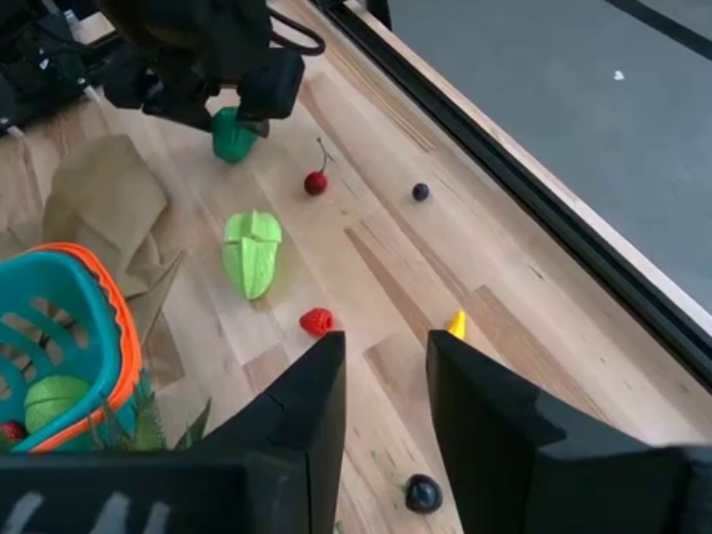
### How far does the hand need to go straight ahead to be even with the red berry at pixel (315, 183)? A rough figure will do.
~36cm.

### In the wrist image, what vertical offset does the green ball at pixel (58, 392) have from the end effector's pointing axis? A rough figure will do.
16cm down.

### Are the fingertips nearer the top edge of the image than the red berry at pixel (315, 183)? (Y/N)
N.

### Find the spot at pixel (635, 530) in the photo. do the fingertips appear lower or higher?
Higher.

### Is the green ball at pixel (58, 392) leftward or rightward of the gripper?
Left.

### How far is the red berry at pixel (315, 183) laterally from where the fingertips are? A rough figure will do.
4cm to the left.

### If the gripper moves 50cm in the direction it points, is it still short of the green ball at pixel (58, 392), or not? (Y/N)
N.

